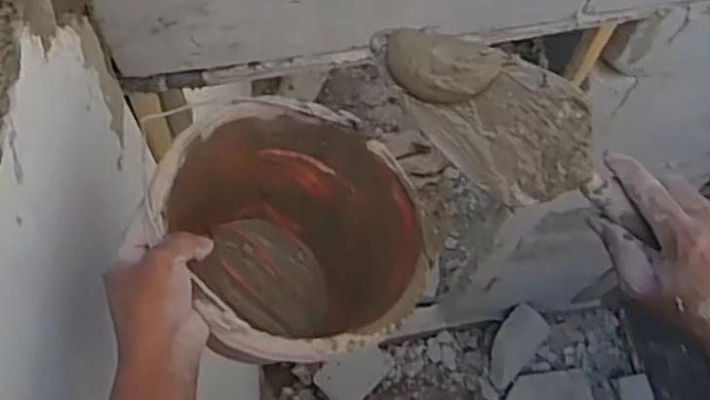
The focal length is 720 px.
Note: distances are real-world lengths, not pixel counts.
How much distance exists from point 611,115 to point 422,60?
0.847 m

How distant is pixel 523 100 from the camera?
492 millimetres

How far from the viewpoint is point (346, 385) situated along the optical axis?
272.5 cm

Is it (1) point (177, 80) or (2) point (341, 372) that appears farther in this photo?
(2) point (341, 372)

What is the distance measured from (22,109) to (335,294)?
343 millimetres

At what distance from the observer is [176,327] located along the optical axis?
49.8 centimetres

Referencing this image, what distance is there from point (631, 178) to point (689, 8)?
0.612m

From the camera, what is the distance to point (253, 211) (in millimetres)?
759

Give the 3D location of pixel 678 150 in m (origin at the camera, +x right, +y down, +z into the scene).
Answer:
(0.676, -0.103, 1.508)

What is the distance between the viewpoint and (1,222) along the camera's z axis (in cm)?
49.5

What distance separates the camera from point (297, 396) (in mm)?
2713

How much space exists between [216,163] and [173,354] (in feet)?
0.977

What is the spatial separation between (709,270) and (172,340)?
0.367 meters

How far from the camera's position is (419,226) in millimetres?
656

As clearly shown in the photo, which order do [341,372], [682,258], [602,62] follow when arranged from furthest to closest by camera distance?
[341,372] > [602,62] > [682,258]

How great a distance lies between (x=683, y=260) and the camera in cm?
48.0

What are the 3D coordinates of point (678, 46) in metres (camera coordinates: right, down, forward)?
(0.487, -0.231, 1.086)

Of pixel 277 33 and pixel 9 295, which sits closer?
pixel 9 295

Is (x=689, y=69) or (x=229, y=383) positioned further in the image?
(x=229, y=383)

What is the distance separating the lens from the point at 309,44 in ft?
2.903

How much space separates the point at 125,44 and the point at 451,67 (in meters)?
0.503

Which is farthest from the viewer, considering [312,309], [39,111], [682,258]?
[312,309]

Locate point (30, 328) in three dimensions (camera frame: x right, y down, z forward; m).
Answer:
(-0.241, 0.095, 0.535)
